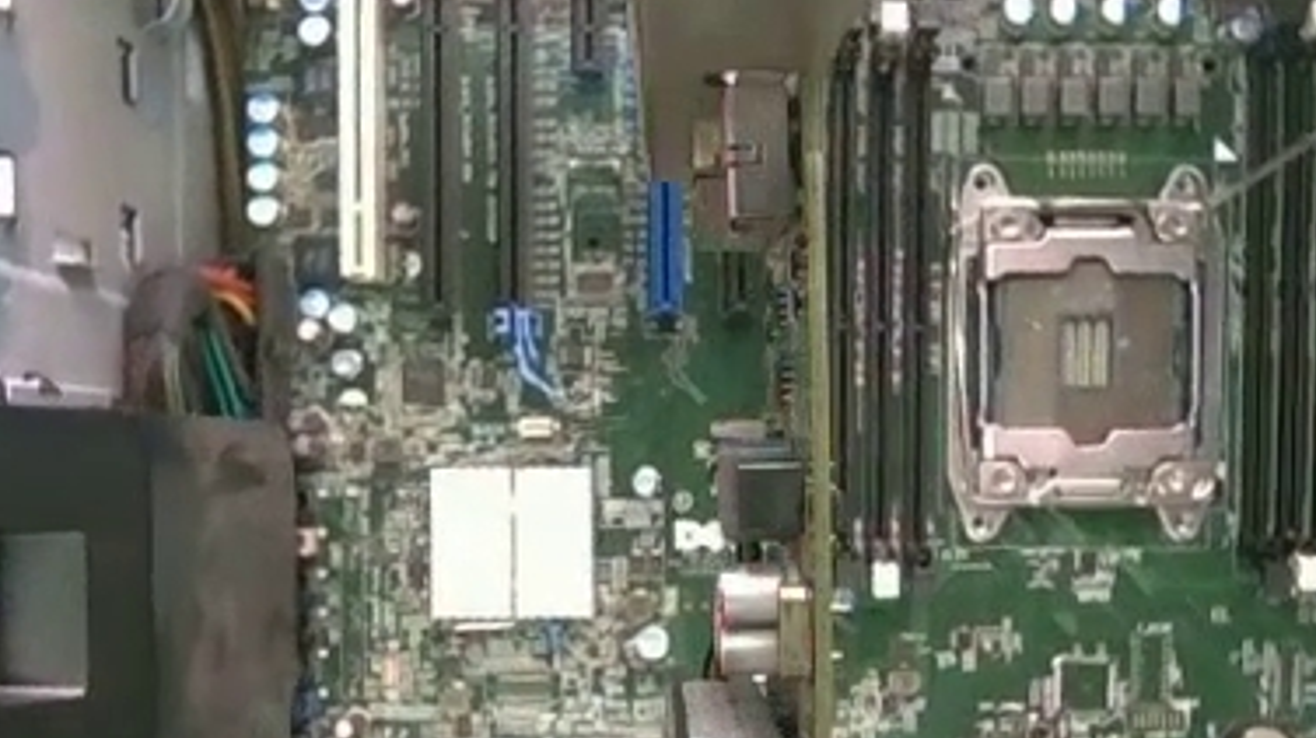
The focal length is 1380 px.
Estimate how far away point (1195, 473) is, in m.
0.380
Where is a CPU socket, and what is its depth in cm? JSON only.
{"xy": [1083, 362], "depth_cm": 37.9}
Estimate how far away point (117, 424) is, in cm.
26.1
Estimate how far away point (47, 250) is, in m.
0.279
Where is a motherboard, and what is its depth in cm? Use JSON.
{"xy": [1121, 134], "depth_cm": 37.7}
